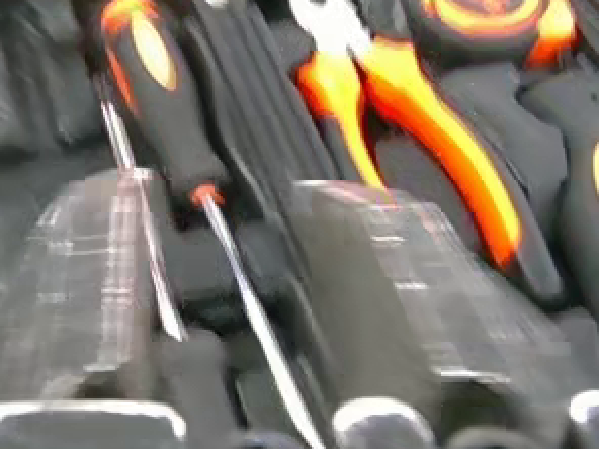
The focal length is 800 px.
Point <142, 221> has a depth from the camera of 8.9 centimeters.
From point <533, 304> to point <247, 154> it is 9.4 centimeters.
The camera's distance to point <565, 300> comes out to 25.2 centimeters.
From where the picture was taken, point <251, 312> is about 23.1 centimeters away.
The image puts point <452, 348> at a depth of 7.7 centimeters.
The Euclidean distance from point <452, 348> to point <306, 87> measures 20.2 centimeters.
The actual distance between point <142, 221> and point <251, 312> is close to 14.4 centimeters.
